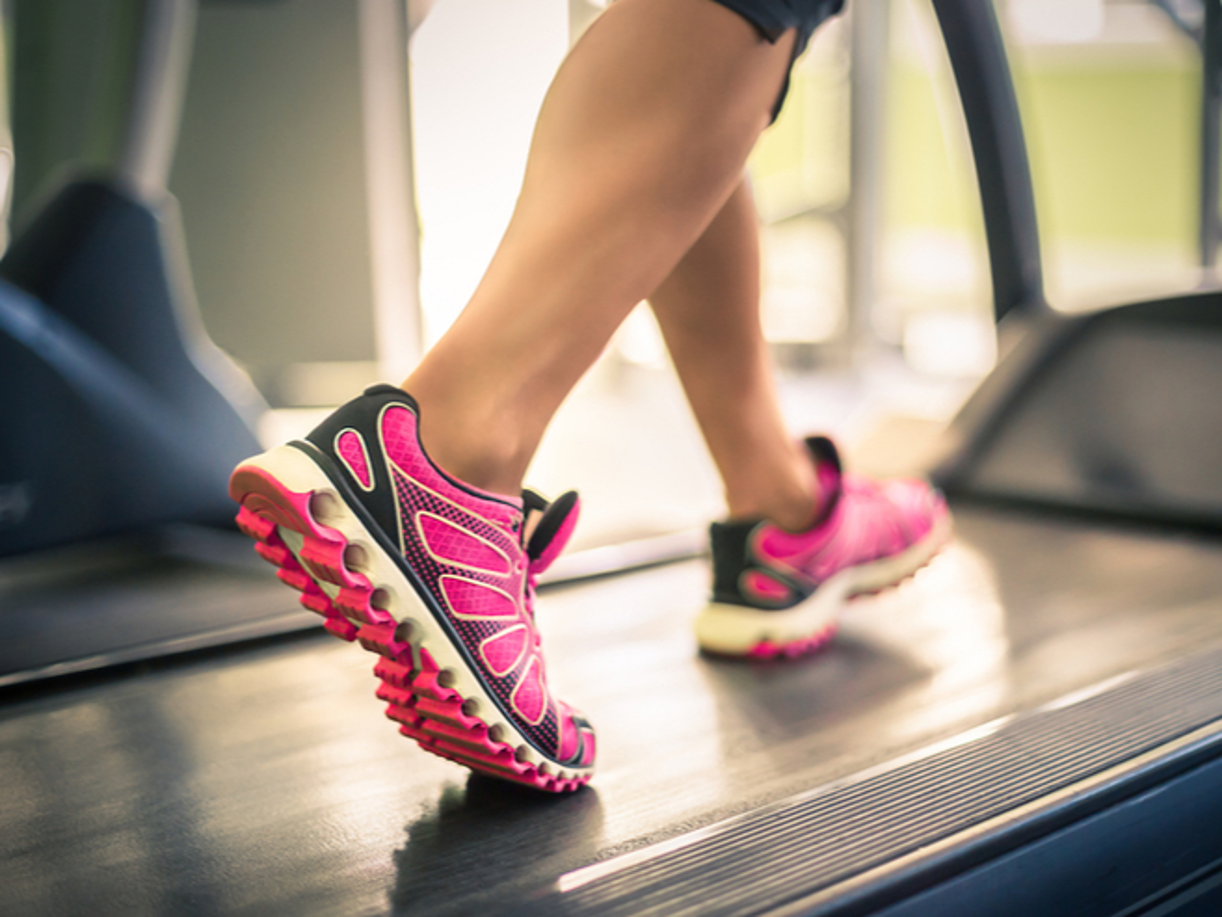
In camera coordinates, the pink running shoe at (425, 584) has a depth of 0.92 m.
